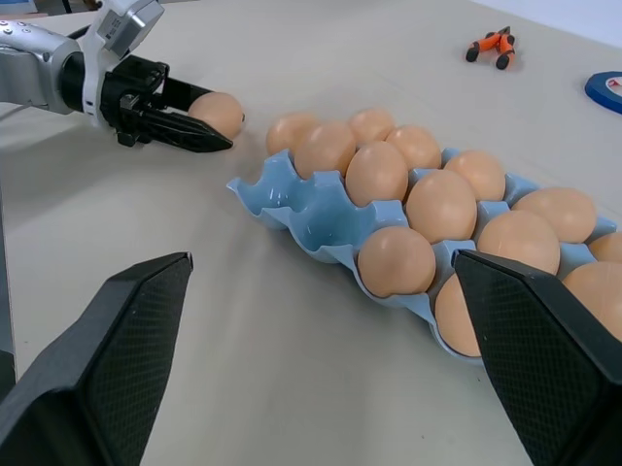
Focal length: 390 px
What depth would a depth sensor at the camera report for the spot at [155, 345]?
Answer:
~7.8 centimeters
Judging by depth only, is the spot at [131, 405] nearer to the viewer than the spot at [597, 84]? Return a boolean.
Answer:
true
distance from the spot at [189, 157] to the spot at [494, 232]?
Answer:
~23.5 centimeters
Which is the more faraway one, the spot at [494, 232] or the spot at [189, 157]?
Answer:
the spot at [189, 157]
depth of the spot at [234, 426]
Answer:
~17.0 centimeters
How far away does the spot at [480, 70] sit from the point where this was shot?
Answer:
~48.1 centimeters
